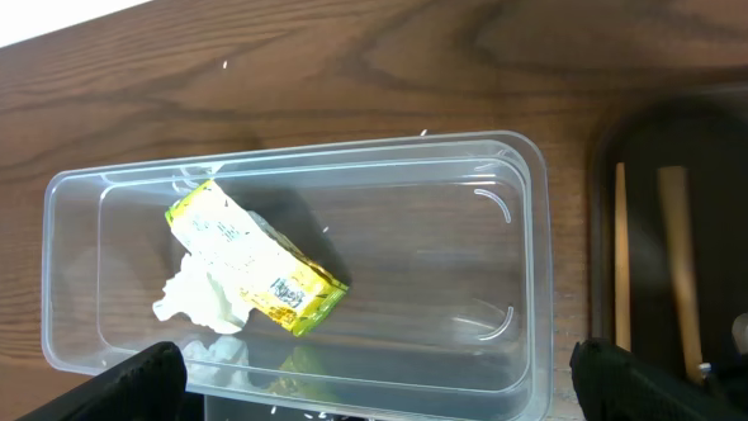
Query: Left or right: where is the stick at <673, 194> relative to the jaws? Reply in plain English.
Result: The side of the gripper that the stick at <673, 194> is on is the right.
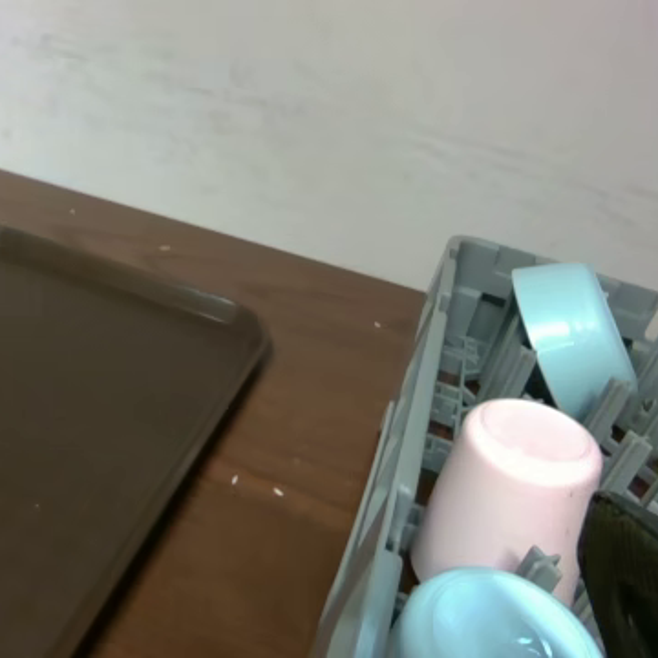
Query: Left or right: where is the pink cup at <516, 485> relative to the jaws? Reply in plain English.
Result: The side of the gripper that the pink cup at <516, 485> is on is the right.
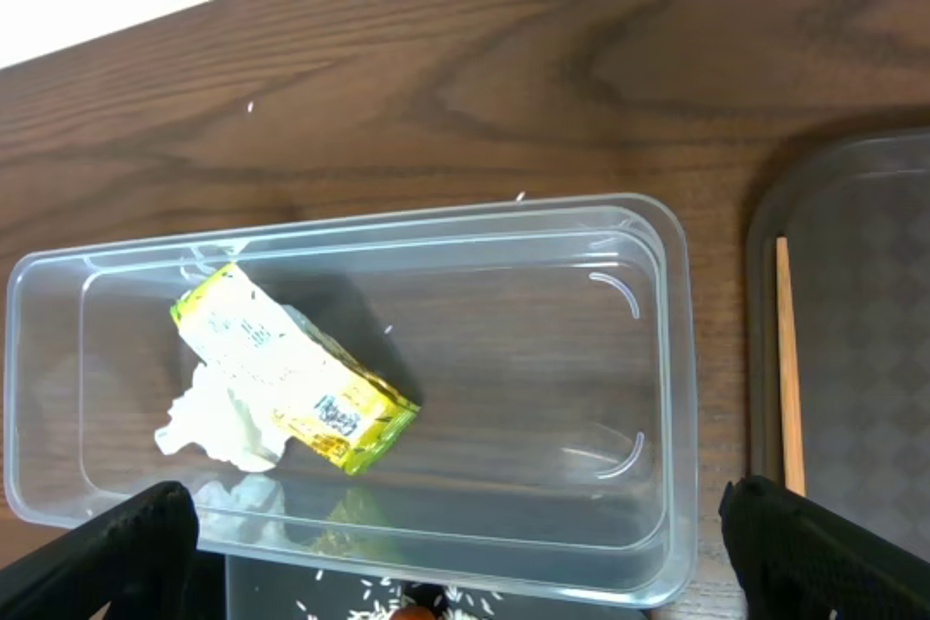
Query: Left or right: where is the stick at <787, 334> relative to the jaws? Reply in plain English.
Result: The side of the gripper that the stick at <787, 334> is on is the right.
